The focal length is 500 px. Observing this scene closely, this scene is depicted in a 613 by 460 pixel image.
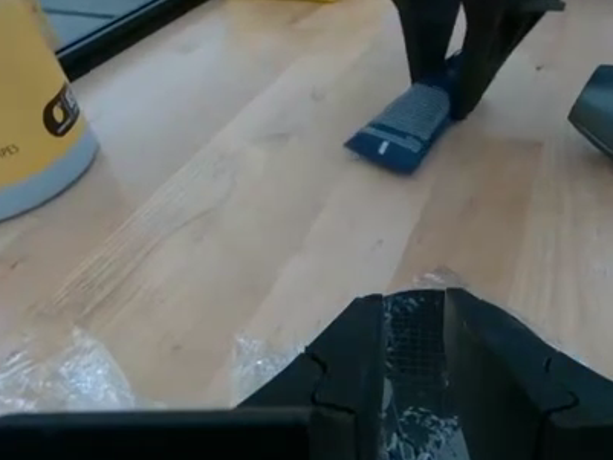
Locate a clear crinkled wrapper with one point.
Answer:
[263, 366]

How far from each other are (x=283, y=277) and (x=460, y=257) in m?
0.08

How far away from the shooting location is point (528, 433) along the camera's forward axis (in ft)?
0.20

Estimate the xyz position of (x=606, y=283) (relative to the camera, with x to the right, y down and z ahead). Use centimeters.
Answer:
(11.8, 2.1, 18.3)

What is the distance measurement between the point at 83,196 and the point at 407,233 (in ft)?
0.58

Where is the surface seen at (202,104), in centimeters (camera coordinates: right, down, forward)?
(-6.9, -8.5, 34.2)

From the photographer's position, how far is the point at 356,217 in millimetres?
234

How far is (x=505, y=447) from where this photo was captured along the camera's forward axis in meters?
0.07

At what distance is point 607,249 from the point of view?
19.5 cm

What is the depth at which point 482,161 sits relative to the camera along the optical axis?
0.825ft

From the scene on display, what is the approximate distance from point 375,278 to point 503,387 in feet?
0.45

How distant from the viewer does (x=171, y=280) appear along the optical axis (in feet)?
0.73

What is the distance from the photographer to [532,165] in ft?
0.80

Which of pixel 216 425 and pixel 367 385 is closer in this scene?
pixel 216 425

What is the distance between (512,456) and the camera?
0.07 metres

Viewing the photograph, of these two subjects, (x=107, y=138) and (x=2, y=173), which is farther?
(x=107, y=138)

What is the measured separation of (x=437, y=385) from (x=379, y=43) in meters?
0.29
